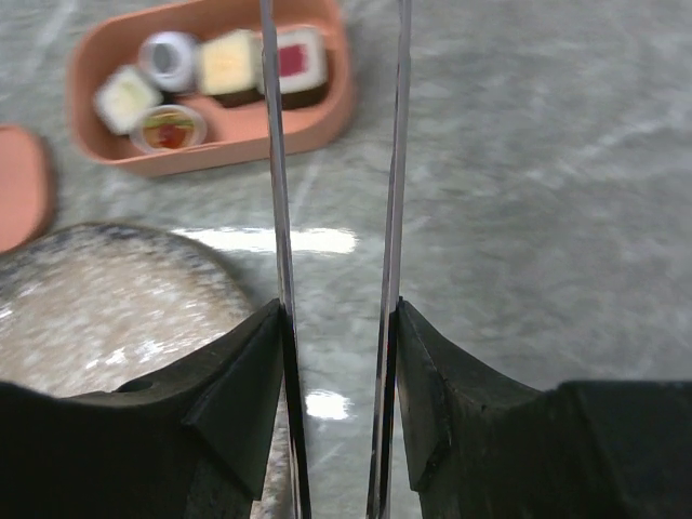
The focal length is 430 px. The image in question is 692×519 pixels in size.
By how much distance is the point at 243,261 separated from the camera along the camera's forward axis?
0.294 meters

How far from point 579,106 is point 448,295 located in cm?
14.3

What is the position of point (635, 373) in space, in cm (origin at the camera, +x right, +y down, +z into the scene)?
(16.2, 6.7, 24.3)

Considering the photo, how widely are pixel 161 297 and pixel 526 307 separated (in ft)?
0.789

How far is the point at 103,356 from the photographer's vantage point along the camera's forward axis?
298 millimetres

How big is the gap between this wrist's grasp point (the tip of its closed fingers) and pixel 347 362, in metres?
0.134

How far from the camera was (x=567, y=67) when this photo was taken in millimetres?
266

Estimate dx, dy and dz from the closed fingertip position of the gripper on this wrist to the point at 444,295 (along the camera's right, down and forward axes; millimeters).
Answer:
(62, 6, 118)

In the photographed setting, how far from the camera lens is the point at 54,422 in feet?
0.133

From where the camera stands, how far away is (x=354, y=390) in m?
0.272

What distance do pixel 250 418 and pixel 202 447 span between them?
3.0 centimetres

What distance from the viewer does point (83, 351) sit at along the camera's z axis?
0.301 m

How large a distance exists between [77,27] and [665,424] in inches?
17.37

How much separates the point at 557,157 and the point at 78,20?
38.0cm

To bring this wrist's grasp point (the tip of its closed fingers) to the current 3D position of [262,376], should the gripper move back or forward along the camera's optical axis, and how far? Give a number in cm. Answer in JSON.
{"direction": "back", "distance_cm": 3.9}

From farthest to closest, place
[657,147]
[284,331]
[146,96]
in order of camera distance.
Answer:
[146,96], [657,147], [284,331]

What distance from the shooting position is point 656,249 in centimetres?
24.7

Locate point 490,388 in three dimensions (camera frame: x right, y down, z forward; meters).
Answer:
(0.024, 0.023, 0.073)

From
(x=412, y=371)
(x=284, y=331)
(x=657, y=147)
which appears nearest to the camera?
(x=412, y=371)

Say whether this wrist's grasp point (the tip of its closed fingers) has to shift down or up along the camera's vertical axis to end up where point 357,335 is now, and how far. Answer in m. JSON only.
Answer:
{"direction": "down", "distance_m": 0.032}

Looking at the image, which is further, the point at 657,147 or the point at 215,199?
the point at 215,199

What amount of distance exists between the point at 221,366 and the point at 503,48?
0.275 meters

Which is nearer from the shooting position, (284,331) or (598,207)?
(284,331)

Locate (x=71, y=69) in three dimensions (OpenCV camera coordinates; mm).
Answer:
(-190, -126, 283)

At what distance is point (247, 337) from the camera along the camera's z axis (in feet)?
0.347

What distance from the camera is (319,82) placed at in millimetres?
265

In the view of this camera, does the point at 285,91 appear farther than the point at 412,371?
Yes
